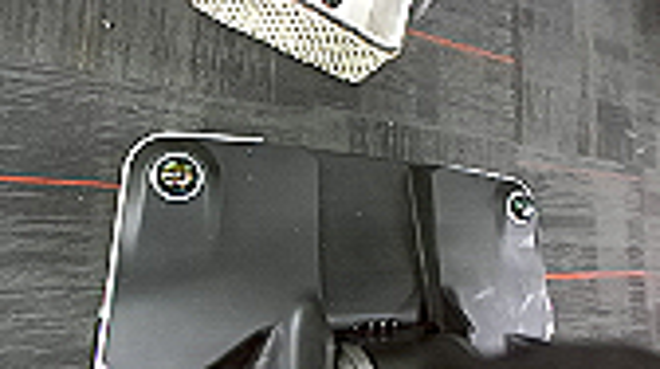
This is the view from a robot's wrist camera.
the spot at pixel (x=56, y=100) further than 30 centimeters from cam
Yes

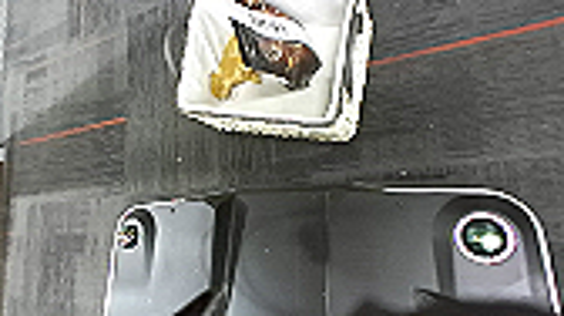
the spot at pixel (x=434, y=263) further than 60 centimeters from cam
No

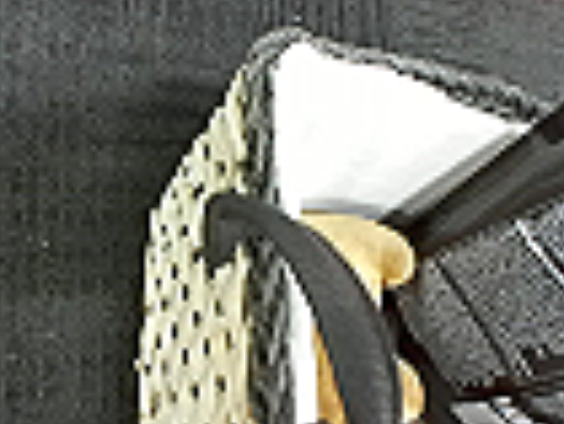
the spot at pixel (x=45, y=394) further than 10 centimeters from cam
Yes

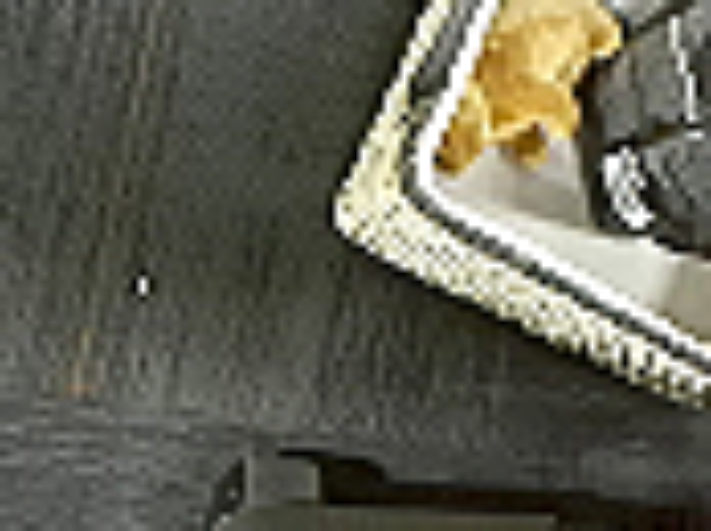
the spot at pixel (x=461, y=428) further than 34 centimeters from cam
Yes

